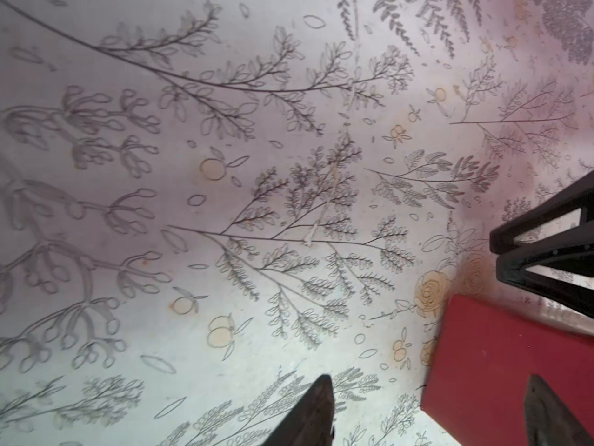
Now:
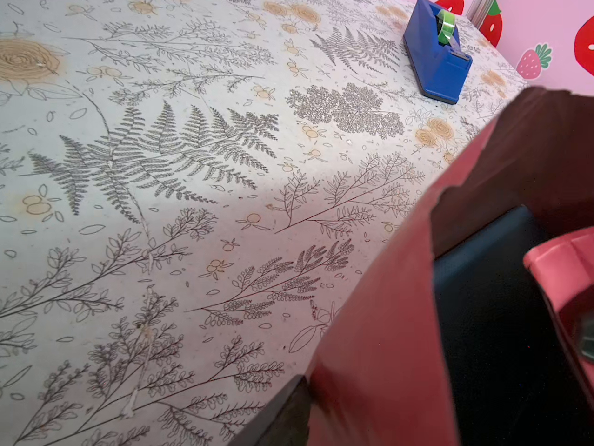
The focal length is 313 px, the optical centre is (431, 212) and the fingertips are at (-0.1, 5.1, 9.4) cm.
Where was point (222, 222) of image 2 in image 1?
[416, 83]
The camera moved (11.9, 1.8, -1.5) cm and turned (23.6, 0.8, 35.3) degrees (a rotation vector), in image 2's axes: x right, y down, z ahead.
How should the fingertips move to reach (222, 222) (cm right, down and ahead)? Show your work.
In image 1: (416, 83)
Lens distortion: small
With the camera's turn undone = (416, 83) rotated by (-23.6, -0.8, -35.3) degrees = (383, 242)
Shift in x = 383 - 222 = 161 px
Pixels from centre = 383 - 431 = -48 px
Depth = (focal length * move right - pixels from centre * move ahead) / shift = (313 * 11.9 - (-48) * (-1.5)) / 161 = (3724.7 - 72) / 161 = 3652.7 / 161 = 22.7 cm
Right of the camera = (x - centre x) * depth / focal length = (222 - 431) * 22.7 / 313 = -15.2 cm
Down from the camera = (y - centre y) * depth / focal length = (222 - 212) * 22.7 / 313 = 0.7 cm
Offset = (right, down, depth) - fingertips = (-15.2, 0.7, 22.7) - (-0.1, 5.1, 9.4) = (-15.1, -4.4, 13.3) cm
Is that point where the fingertips would close? no
